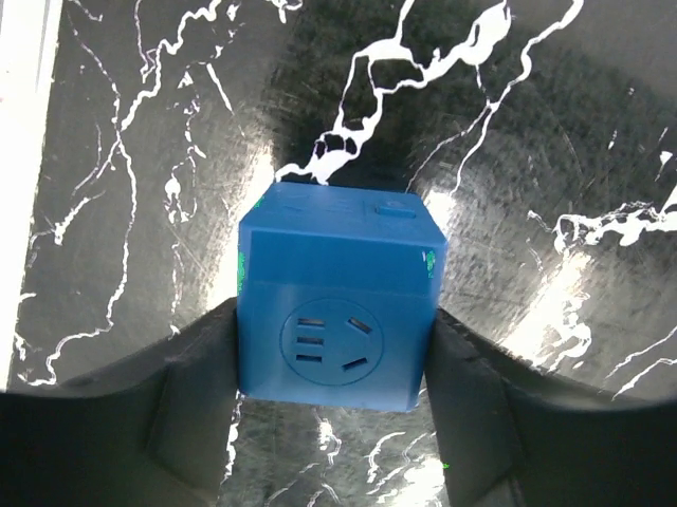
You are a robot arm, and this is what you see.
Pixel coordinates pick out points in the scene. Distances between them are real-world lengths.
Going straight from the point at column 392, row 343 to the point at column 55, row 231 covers 6.1 inches.
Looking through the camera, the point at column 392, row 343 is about 4.8 inches away.
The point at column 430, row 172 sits 6.4 inches from the camera.
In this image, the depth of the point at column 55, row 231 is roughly 7.0 inches.
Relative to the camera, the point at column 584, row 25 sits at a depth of 5.6 inches.
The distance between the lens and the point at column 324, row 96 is 6.1 inches.
